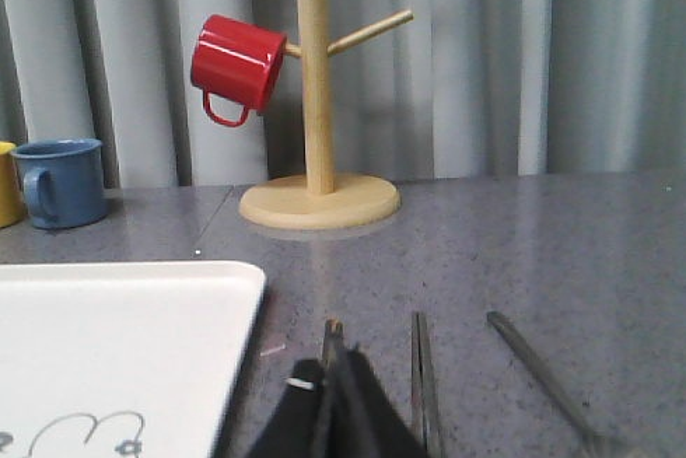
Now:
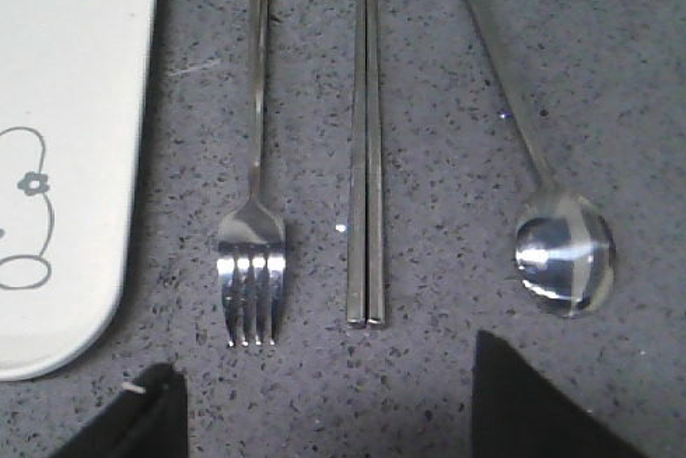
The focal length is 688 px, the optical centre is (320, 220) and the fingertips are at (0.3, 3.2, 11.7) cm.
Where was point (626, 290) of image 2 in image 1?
out of view
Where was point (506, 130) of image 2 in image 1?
[553, 416]
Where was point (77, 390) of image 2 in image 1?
out of view
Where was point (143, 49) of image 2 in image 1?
[235, 366]
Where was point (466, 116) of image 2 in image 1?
[514, 406]
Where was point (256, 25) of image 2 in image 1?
[330, 353]
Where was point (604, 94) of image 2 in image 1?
[639, 392]
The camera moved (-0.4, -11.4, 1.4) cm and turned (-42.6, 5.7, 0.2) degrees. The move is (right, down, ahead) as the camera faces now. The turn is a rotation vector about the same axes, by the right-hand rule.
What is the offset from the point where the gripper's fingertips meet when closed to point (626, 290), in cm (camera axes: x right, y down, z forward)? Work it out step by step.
In image 1: out of view, so can't triangulate
Depth by eye ≈ 25.2 cm
Right of the camera = (x − centre x) × depth / focal length = (626 − 320) × 25.2 / 688 = 11.2 cm
Down from the camera = (y − centre y) × depth / focal length = (290 − 220) × 25.2 / 688 = 2.6 cm
From the fingertips = (right, down, depth) − fingertips = (11.2, 2.6, 25.2) − (0.3, 3.2, 11.7) = (10.9, -0.6, 13.5) cm
Would closing now pinch that exact spot? no
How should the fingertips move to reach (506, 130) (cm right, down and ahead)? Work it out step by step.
In image 1: (553, 416)
Lens distortion: small
Corrected for the turn = (553, 416) rotated by (42.6, -5.7, -0.2) degrees = (490, -125)
Parallax in y = -125 − 130 = -255 px
Pixels from centre = -125 − 220 = -345 px
Depth = (focal length × move down − pixels from centre × move ahead) / parallax = (688 × (-11.4) − (-345) × 1.4) / (-255) = (-7843.2 − (-483)) / (-255) = -7360.2 / (-255) = 28.9 cm
Right of the camera = (x − centre x) × depth / focal length = (506 − 320) × 28.9 / 688 = 7.8 cm
Down from the camera = (y − centre y) × depth / focal length = (130 − 220) × 28.9 / 688 = -3.8 cm
From the fingertips = (right, down, depth) − fingertips = (7.8, -3.8, 28.9) − (0.3, 3.2, 11.7) = (7.5, -7.0, 17.2) cm
Would closing now pinch that exact spot? no
